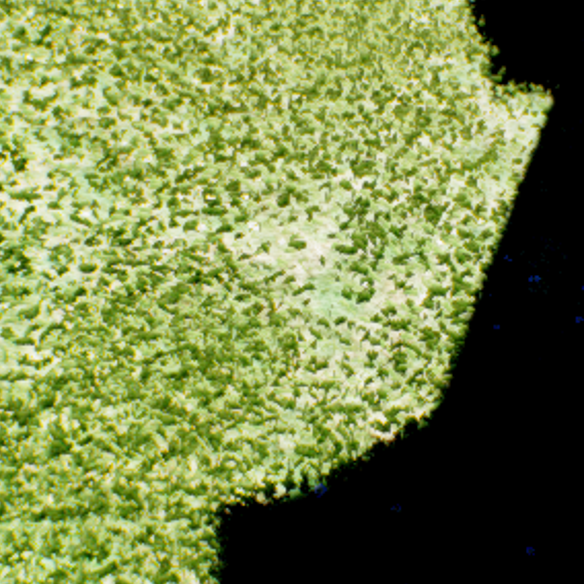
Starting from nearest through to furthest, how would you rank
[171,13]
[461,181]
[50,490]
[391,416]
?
[50,490]
[391,416]
[461,181]
[171,13]

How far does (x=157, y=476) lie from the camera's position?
423cm

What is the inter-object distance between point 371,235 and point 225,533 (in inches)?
113

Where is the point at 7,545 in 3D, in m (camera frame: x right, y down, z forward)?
(-1.53, 1.38, 3.88)

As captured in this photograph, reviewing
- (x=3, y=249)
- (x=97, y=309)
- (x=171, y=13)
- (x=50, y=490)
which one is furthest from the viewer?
(x=171, y=13)

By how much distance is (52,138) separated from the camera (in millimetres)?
6555

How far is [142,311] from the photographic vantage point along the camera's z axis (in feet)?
16.9

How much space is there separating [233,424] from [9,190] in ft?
9.75

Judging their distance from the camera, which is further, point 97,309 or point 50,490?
point 97,309

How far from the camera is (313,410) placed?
4725 millimetres

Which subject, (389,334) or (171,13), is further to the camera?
(171,13)

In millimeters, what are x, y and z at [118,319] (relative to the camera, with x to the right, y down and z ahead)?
(-1261, 192, 5110)

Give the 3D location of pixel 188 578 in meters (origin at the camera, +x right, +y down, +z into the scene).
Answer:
(-0.55, 1.58, 3.83)

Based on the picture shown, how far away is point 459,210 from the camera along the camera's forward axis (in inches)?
245

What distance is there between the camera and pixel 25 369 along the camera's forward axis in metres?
4.65

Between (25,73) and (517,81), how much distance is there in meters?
5.80

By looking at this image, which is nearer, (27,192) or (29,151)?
(27,192)

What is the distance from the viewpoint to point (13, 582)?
3720 mm

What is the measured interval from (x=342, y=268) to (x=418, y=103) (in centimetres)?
332

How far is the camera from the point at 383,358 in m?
5.00

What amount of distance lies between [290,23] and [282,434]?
5.90 m

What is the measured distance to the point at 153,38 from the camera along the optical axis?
7794 millimetres

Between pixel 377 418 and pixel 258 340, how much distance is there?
107cm
